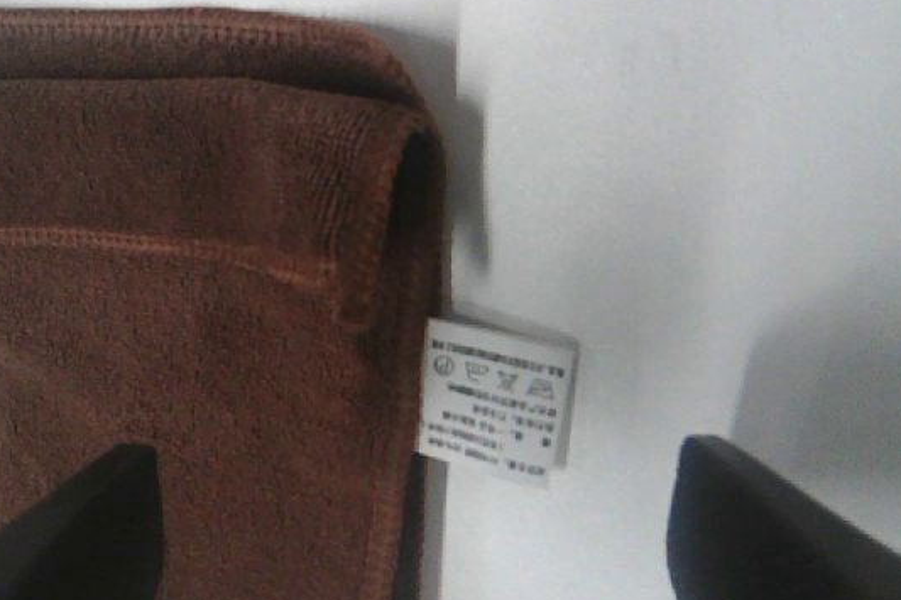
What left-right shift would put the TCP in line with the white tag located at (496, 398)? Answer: Right by 1.4 cm
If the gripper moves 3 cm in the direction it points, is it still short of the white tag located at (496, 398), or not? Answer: No
